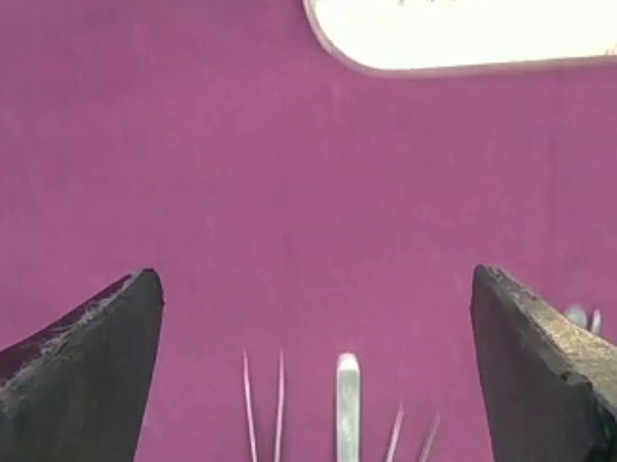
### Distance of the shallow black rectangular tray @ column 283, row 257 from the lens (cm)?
I don't see the shallow black rectangular tray anywhere in the frame.

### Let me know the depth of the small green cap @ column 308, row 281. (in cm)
I can't answer that: there isn't a small green cap in the photo.

### What is the distance between the camera and point column 235, row 364 (cm)?
The depth is 33.0 cm.

### Find the distance between point column 579, row 385 and the camera. (in cm)
Estimated at 8.6 cm.

